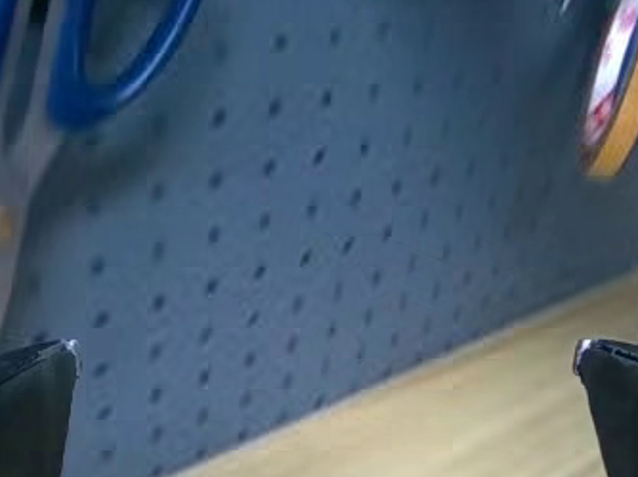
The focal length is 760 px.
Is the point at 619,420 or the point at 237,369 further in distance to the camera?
the point at 237,369

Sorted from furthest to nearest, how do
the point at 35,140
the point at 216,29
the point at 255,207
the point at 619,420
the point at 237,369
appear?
the point at 237,369, the point at 255,207, the point at 216,29, the point at 35,140, the point at 619,420

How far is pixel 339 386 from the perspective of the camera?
39.6cm

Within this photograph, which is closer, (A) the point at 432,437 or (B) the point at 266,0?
(B) the point at 266,0

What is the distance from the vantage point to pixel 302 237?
1.057 feet

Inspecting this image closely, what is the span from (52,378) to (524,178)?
345 mm

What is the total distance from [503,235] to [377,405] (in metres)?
0.12

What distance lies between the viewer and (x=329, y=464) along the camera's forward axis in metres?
0.36

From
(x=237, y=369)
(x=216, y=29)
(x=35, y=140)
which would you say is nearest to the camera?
(x=35, y=140)

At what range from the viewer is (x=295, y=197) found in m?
0.31

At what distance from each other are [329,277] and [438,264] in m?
0.07

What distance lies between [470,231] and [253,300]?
0.444 feet

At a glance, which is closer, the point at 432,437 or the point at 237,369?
the point at 237,369

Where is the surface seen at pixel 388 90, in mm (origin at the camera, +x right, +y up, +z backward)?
(27, 59, -311)

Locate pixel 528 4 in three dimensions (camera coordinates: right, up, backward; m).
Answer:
(0.089, 0.100, -0.339)

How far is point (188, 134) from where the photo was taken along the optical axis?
26.0 cm

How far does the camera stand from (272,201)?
0.30m

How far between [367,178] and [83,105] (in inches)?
6.36

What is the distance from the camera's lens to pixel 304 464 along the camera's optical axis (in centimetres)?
36.3

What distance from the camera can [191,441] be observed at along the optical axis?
34.4 centimetres

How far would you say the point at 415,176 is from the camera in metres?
0.35

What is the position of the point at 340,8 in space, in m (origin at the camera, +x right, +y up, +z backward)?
(0.007, 0.081, -0.276)

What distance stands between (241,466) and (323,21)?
20.8 centimetres
